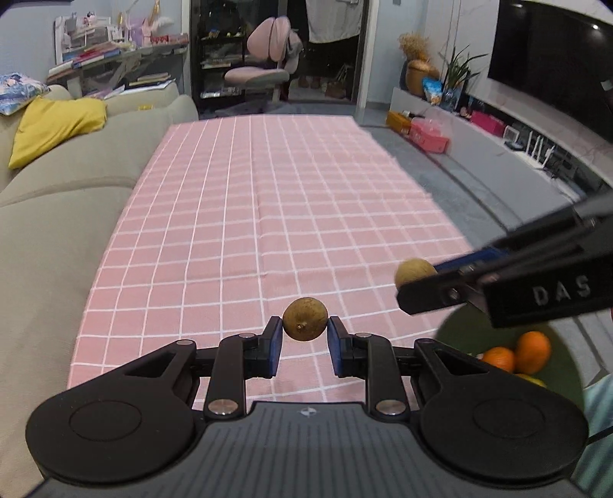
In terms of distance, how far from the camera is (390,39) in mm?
2074

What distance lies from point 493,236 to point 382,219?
100.6cm

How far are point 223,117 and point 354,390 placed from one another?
214.0 cm

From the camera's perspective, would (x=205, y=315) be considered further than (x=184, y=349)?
Yes

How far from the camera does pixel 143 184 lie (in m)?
0.501

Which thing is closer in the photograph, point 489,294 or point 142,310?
point 489,294

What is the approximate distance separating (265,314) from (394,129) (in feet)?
7.402

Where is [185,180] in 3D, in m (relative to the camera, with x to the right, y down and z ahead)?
(-0.239, -0.148, 0.513)

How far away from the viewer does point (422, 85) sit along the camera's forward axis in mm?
1923

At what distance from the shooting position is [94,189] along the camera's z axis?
0.504 metres

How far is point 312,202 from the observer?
476 mm

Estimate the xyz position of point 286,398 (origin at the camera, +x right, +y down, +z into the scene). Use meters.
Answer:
(-0.020, 0.130, 0.238)

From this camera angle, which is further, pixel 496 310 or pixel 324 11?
pixel 324 11

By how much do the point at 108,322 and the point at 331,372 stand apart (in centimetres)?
26.1

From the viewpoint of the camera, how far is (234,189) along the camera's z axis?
1.614 feet

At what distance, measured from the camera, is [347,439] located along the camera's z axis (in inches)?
1.96

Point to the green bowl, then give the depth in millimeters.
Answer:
[460, 329], 238 millimeters

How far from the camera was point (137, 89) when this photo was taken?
103.7 centimetres
